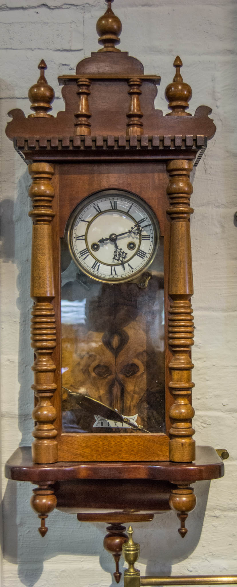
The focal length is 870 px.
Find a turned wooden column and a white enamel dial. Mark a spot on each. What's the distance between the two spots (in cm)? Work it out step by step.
Turned wooden column: pixel (181, 312), depth ~ 151.6 cm
White enamel dial: pixel (113, 235), depth ~ 155.3 cm
Offset in the image plane ~ 18.0 cm
Depth offset = 155.3 - 151.6 = 3.7 cm
Distance = sqrt(offset in the image plane**2 + depth offset**2) = sqrt(18.0**2 + 3.7**2) = 18.4 cm
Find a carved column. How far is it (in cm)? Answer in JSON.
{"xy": [43, 313], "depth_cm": 152.4}
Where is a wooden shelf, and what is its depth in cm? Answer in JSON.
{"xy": [115, 469], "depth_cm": 150.9}
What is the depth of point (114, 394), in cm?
155.3
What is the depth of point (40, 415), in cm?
151.5
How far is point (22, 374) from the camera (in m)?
1.778
